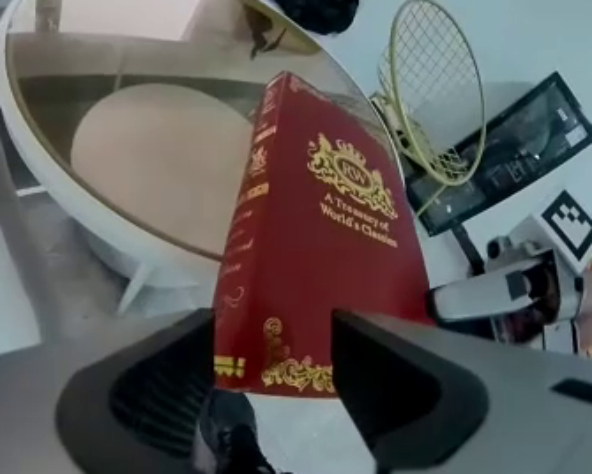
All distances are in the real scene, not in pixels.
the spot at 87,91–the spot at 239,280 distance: 47.2cm
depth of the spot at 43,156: 12.4cm
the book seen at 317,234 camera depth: 17.2cm
